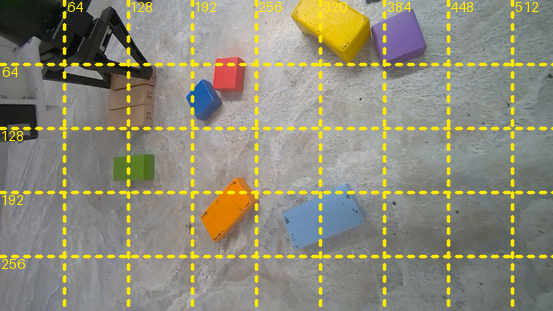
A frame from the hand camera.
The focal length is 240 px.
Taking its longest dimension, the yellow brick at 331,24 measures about 6.3 cm.
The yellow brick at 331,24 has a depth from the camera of 19.0 cm.
